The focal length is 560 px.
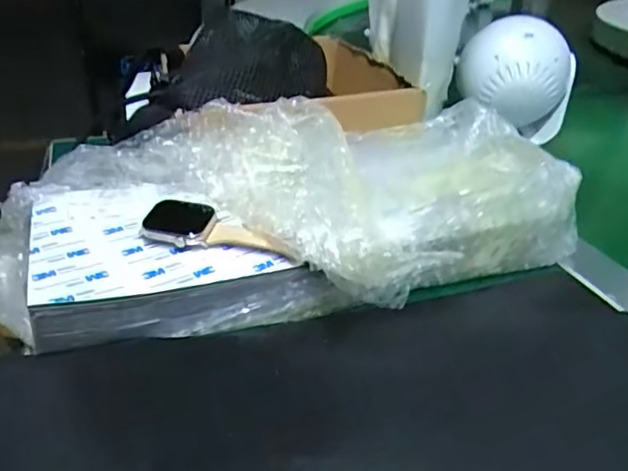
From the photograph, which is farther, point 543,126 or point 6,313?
point 543,126

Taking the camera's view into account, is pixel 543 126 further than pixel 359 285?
Yes

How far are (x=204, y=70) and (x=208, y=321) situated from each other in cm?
19.4

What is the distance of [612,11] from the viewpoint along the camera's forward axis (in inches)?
47.55

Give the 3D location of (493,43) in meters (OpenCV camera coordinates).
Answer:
(0.176, -0.189, 0.561)

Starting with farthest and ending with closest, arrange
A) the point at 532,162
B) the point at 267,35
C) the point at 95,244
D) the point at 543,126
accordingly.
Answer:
1. the point at 543,126
2. the point at 267,35
3. the point at 532,162
4. the point at 95,244

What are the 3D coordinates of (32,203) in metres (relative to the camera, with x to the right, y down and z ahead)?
(-0.183, -0.021, 0.360)

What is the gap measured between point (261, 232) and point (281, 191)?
30 millimetres

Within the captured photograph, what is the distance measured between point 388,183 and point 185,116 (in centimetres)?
15.3

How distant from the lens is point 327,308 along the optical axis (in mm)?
343

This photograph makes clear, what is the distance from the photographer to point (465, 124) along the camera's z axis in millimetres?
449

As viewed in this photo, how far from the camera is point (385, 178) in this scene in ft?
1.36

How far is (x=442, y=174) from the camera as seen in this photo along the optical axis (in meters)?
0.42

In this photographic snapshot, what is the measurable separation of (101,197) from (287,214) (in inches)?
5.48

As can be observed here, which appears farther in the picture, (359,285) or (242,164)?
(242,164)

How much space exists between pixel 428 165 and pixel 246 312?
197mm

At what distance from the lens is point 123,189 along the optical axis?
1.264ft

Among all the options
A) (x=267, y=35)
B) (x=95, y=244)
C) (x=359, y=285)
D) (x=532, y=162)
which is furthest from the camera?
(x=267, y=35)

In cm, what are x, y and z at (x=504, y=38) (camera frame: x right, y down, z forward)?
(18.5, -19.2, 55.7)

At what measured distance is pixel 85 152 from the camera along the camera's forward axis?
39.3 centimetres

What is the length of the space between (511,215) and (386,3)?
0.976 ft

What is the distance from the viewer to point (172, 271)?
0.32 m

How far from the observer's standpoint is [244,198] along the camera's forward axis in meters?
0.35
